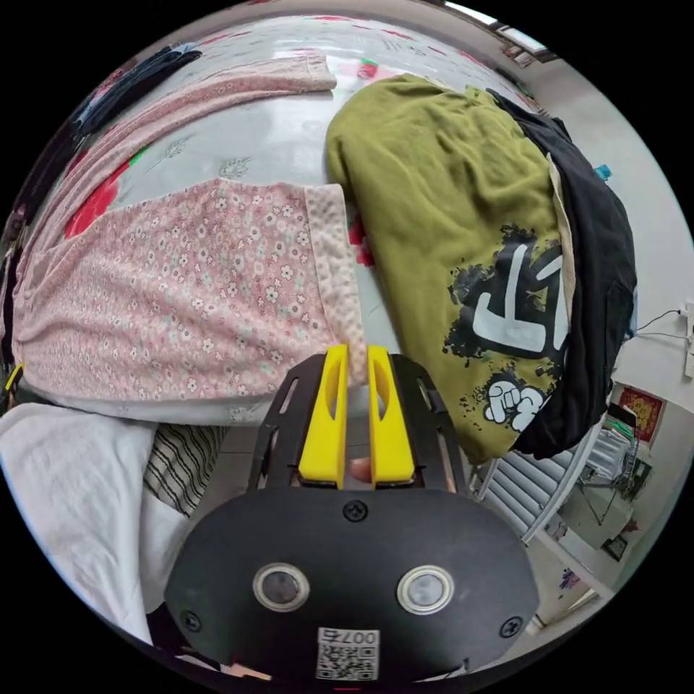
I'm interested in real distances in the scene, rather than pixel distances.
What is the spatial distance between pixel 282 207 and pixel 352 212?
0.209ft

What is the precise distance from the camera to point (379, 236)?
0.503 feet

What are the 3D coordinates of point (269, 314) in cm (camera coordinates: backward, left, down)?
(-14.7, 6.2, -3.0)

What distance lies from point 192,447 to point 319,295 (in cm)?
28.2

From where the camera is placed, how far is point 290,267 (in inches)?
5.76

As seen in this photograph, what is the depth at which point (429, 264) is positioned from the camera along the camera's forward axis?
0.170 meters

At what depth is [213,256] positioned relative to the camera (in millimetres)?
137

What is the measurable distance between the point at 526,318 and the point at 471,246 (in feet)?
0.302

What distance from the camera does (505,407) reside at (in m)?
0.158

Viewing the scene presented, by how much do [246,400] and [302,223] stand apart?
15.7cm

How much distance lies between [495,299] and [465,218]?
9.5 centimetres

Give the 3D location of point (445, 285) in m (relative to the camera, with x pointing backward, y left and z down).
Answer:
(-0.177, -0.093, -0.065)

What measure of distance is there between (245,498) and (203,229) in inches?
7.79

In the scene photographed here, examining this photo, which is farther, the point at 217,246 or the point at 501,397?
the point at 501,397

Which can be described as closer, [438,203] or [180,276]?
[180,276]

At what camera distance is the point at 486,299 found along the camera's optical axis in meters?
0.169

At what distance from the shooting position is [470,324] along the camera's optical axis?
17.6cm

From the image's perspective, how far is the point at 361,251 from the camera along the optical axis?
168mm

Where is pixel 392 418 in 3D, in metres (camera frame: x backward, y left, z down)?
(-0.075, -0.017, 0.025)

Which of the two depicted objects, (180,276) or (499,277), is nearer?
(180,276)

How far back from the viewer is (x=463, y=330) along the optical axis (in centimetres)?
17.8
